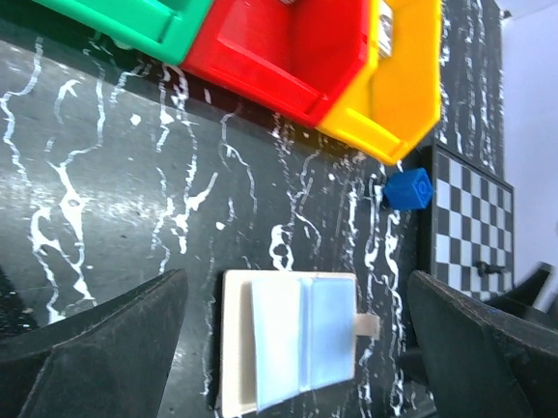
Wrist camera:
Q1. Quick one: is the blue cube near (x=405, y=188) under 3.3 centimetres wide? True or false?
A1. false

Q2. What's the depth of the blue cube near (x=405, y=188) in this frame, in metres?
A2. around 0.407 metres

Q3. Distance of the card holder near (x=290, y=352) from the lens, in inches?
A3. around 12.4 inches

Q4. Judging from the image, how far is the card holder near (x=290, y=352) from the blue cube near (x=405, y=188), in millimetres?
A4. around 213 millimetres

